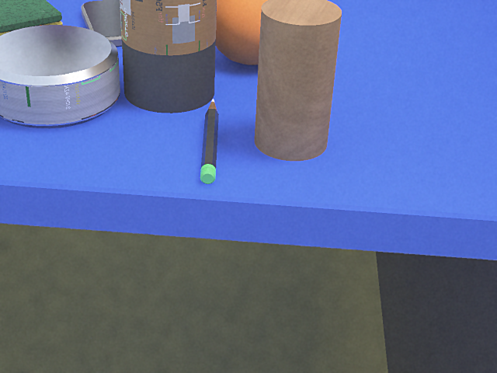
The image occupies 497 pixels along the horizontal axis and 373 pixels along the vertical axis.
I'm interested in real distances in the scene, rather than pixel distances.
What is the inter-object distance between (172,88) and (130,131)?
0.127ft

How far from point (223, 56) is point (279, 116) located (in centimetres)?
14.7

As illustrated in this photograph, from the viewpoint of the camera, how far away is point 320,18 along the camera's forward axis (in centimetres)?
43.7

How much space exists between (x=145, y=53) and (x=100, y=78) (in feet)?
0.103

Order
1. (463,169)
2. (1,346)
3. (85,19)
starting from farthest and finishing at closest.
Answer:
(1,346)
(85,19)
(463,169)

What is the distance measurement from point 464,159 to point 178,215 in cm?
17.4

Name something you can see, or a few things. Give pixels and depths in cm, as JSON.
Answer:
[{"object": "pencil", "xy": [210, 145], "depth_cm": 47.0}]

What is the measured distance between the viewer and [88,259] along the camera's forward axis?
6.093 ft

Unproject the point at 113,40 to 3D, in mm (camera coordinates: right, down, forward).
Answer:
(-98, -106, 592)

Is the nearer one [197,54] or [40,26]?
[197,54]

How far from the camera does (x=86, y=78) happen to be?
1.585ft

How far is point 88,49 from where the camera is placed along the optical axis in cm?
50.8

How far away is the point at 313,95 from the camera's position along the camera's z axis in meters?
0.453

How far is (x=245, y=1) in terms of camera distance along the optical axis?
0.543m

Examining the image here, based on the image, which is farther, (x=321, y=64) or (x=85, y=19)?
(x=85, y=19)

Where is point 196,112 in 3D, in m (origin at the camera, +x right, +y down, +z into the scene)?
(-0.033, -0.047, 0.519)

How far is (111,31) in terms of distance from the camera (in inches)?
23.61

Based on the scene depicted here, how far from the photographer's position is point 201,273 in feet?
6.013
